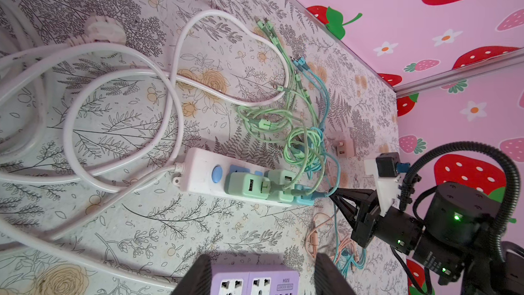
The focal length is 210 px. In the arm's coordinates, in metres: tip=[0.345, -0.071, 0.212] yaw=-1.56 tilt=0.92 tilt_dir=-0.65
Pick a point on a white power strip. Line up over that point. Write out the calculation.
White power strip: pixel (197, 181)
Where the gripper would land: (160, 218)
Offset right in the picture: about 0.029 m
Offset up in the picture: about 0.039 m
Picture right, in the arm's axes = (cos(yaw), sin(yaw)) = (cos(-1.56), sin(-1.56)) = (0.011, -1.000)
Picture up, in the arm's axes = (-sin(yaw), cos(yaw)) = (1.000, 0.011)
Move = offset right * picture right + offset up * picture up = 0.029 * (0.011, -1.000) + 0.039 * (1.000, 0.011) = (0.039, -0.029) m
Goal = tip + move = (0.345, -0.071) + (0.039, -0.029) = (0.384, -0.100) m
Length of the move = sqrt(0.039^2 + (-0.029)^2) = 0.049 m
Lined up to begin with (within 0.02 m)? 0.049 >= 0.02, so no
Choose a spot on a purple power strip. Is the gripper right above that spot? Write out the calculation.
Purple power strip: pixel (251, 289)
Where the gripper would land: (160, 218)
Offset right in the picture: about 0.112 m
Offset up in the picture: about -0.091 m
Picture right, in the arm's axes = (cos(yaw), sin(yaw)) = (cos(-1.56), sin(-1.56)) = (0.011, -1.000)
Picture up, in the arm's axes = (-sin(yaw), cos(yaw)) = (1.000, 0.011)
Move = offset right * picture right + offset up * picture up = 0.112 * (0.011, -1.000) + (-0.091) * (1.000, 0.011) = (-0.090, -0.113) m
Goal = tip + move = (0.345, -0.071) + (-0.090, -0.113) = (0.255, -0.184) m
Length of the move = sqrt((-0.090)^2 + (-0.113)^2) = 0.144 m
Lined up (within 0.02 m)? 0.144 >= 0.02, so no
